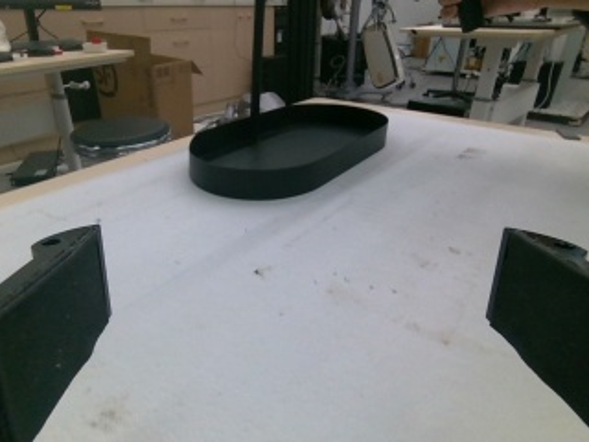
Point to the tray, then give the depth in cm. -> (273, 174), 36 centimetres
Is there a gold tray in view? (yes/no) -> no
